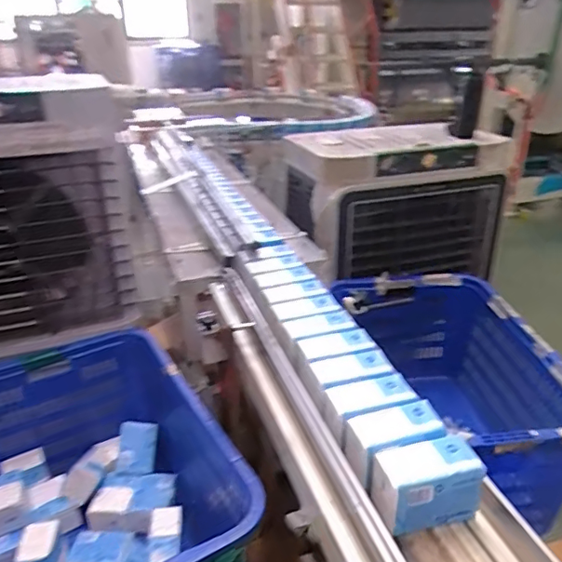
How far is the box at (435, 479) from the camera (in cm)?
66.1
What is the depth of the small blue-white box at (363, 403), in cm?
77.0
